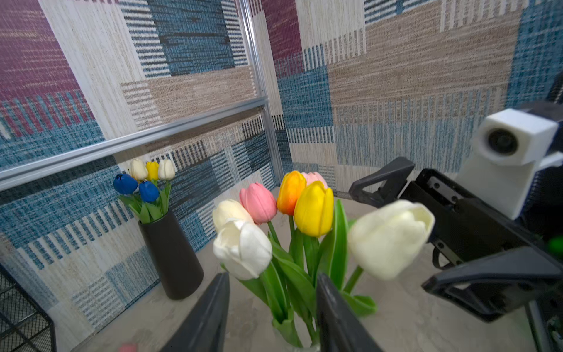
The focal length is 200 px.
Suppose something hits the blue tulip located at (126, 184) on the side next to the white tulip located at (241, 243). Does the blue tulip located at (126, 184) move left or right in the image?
Left.
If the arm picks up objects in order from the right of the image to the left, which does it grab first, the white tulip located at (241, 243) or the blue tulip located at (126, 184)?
The white tulip.
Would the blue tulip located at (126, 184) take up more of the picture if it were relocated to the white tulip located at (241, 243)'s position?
Yes.
